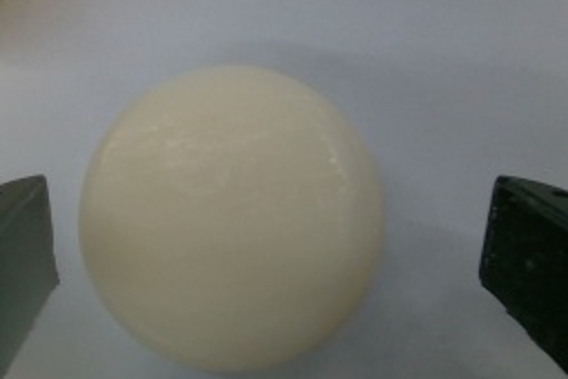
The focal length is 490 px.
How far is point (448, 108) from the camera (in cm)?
12.8
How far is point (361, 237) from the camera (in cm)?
9.6
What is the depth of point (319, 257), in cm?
9.3
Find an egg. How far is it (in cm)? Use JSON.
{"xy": [230, 208], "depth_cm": 9.6}
